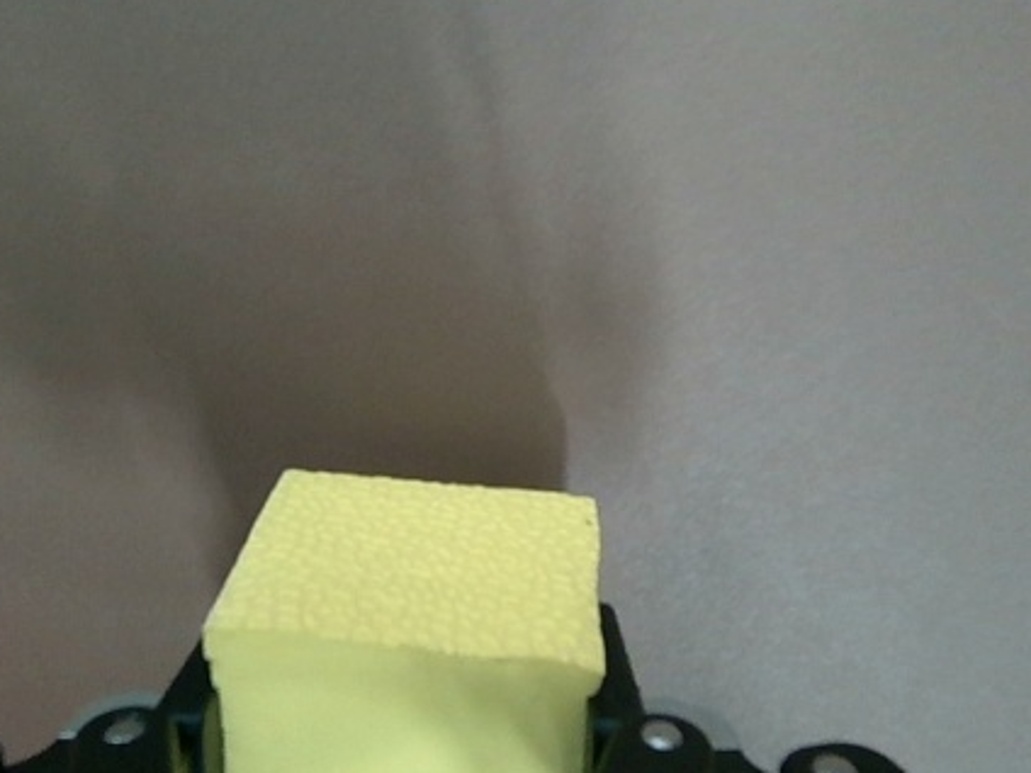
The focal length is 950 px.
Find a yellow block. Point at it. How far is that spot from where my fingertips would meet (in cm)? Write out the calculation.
Where the fingertips would meet: at (417, 682), depth ~ 16.4 cm
Yellow block: at (407, 650), depth ~ 11.8 cm
Forward = object depth - fingertip depth = 11.8 - 16.4 = -4.6 cm
Right of the fingertips ~ 0.2 cm
Down from the fingertips ~ -2.2 cm
Distance = sqrt(forward**2 + right**2 + down**2) = sqrt((-4.6)**2 + 0.2**2 + (-2.2)**2) = 5.1 cm
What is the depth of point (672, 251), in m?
0.186
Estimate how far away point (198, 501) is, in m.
0.201
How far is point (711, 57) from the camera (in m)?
0.180
